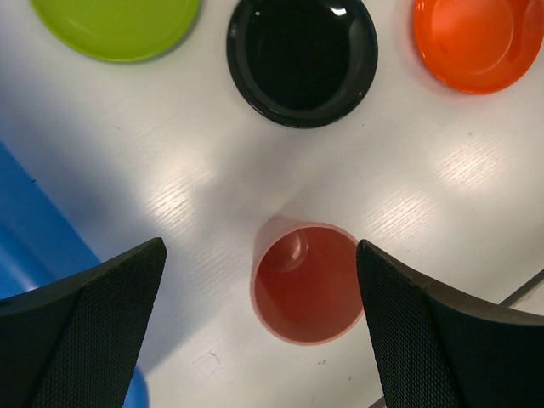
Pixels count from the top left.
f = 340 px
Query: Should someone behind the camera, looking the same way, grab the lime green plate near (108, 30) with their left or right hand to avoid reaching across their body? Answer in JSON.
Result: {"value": "left"}
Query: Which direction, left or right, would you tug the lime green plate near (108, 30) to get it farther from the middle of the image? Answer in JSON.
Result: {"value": "left"}
